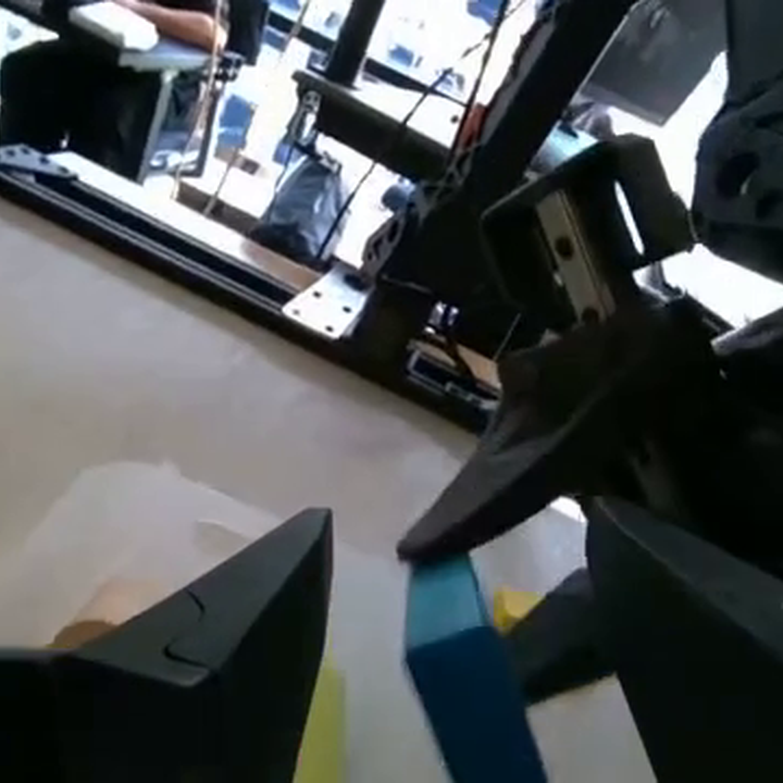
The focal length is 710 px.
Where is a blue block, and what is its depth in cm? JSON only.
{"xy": [464, 666], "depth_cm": 11.1}
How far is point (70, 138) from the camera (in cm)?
220.6
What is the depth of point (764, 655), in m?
0.062
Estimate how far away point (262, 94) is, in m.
3.108
